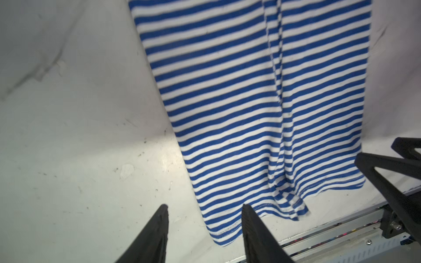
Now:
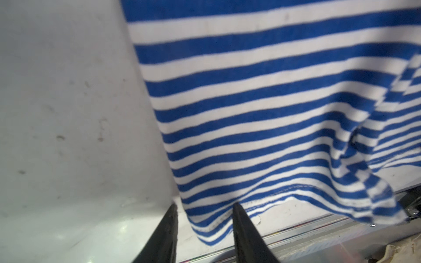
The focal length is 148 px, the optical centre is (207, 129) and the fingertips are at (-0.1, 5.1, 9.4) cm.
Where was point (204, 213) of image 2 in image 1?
[215, 222]
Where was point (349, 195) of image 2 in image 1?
[282, 205]
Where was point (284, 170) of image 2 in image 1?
[253, 196]
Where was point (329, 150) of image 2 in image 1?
[268, 183]
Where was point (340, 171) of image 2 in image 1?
[274, 193]
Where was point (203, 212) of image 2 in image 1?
[214, 222]
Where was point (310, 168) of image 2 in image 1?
[267, 193]
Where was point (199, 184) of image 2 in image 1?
[211, 206]
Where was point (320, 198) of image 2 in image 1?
[277, 210]
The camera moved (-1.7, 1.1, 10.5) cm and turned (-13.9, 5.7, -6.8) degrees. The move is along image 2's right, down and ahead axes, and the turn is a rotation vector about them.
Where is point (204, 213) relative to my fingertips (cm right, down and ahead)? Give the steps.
Match in image 1: (215, 222)
Lens distortion: small, but non-square pixels can throw off triangulation
Depth by eye ≈ 8.6 cm
Right of the camera ≈ -0.2 cm
Down from the camera ≈ 4.5 cm
Offset = (right, down, depth) - fingertips = (-0.2, 4.5, 8.6) - (-0.1, 5.1, 9.4) = (-0.1, -0.6, -0.8) cm
If I closed now, would that point be between the fingertips? yes
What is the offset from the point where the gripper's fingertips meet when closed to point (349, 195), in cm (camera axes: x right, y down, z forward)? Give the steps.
Match in image 1: (282, 205)
Lens distortion: small
Corrected for the turn = (282, 205) rotated by (13.9, -5.7, 6.8) degrees = (252, 168)
Shift in x = 252 - 349 = -97 px
Pixels from centre = 252 - 207 = 45 px
Depth = (focal length * move right - pixels from centre * move ahead) / shift = (148 * (-1.7) - 45 * 10.5) / (-97) = (-251.6 - 472.5) / (-97) = -724.1 / (-97) = 7.5 cm
Right of the camera ≈ 7.2 cm
Down from the camera ≈ 3.1 cm
Offset = (right, down, depth) - fingertips = (7.2, 3.1, 7.5) - (-0.1, 5.1, 9.4) = (7.3, -2.0, -1.9) cm
If I closed now, would that point be between the fingertips? no
